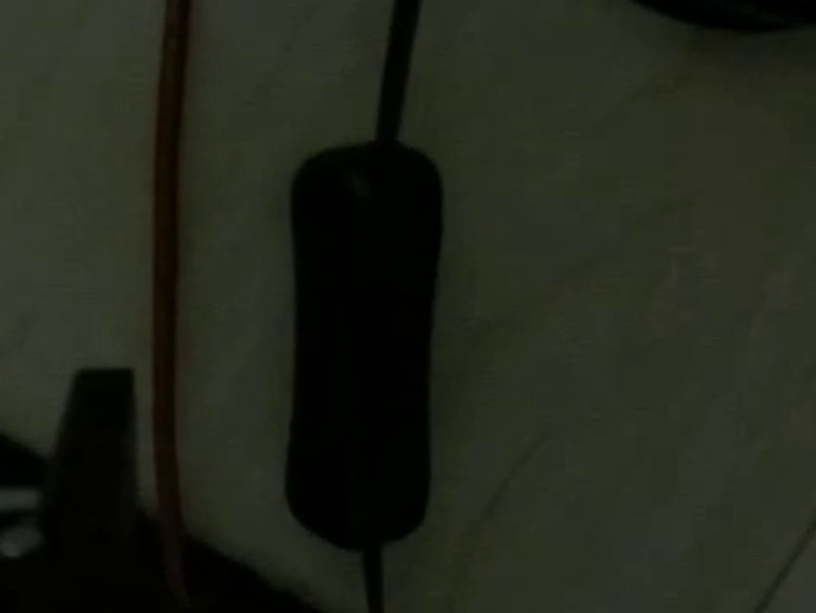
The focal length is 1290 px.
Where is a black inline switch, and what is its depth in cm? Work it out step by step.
Position in the image: (369, 185)
Endpoints: (360, 550), (367, 144)
Apparent size = √((367 - 360)² + (550 - 144)²) = 406 px
Physical size ≈ 6.4 cm
Distance from the camera = focal length × physical size / apparent size = 1290 × 6.4 / 406 = 20.3 cm
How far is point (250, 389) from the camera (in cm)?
20.3
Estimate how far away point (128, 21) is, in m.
0.182
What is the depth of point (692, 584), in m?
0.245
